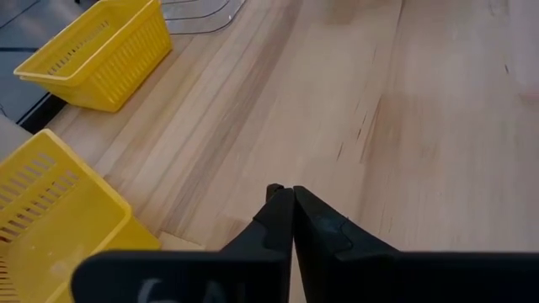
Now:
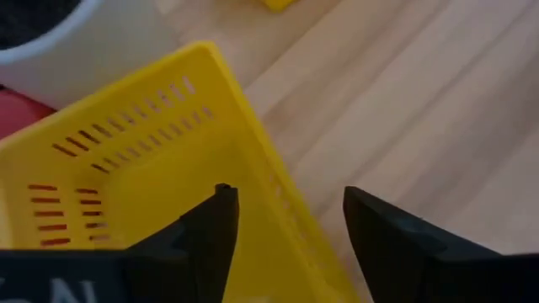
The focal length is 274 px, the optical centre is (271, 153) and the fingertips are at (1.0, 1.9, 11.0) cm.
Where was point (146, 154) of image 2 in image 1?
[37, 218]
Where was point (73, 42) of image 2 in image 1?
out of view
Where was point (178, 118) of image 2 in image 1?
[51, 184]
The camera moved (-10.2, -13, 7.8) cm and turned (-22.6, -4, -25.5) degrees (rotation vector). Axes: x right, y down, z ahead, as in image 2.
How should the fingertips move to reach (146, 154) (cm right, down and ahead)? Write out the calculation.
Match in image 1: (37, 218)
Lens distortion: small
With the camera's turn undone = (37, 218) rotated by (22.6, 4, 25.5) degrees = (74, 8)
Parallax in y = 8 - 154 = -146 px
Pixels from centre = 8 - 153 = -145 px
Depth = (focal length * move down - pixels from centre * move ahead) / parallax = (274 * (-13) - (-145) * 7.8) / (-146) = (-3562 - (-1131)) / (-146) = -2431 / (-146) = 16.7 cm
Right of the camera = (x - centre x) * depth / focal length = (146 - 271) * 16.7 / 274 = -7.6 cm
Down from the camera = (y - centre y) * depth / focal length = (154 - 153) * 16.7 / 274 = 0.1 cm
Offset = (right, down, depth) - fingertips = (-7.6, 0.1, 16.7) - (1.0, 1.9, 11.0) = (-8.6, -1.8, 5.7) cm
Would closing now pinch that exact spot? no
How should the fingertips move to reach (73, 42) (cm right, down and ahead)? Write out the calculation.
Match in image 1: out of view, so can't triangulate
Depth by eye ≈ 12.4 cm
Right of the camera ≈ -9.1 cm
Down from the camera ≈ -5.1 cm
Offset = (right, down, depth) - fingertips = (-9.1, -5.1, 12.4) - (1.0, 1.9, 11.0) = (-10.1, -7.0, 1.4) cm
Would closing now pinch that exact spot? no
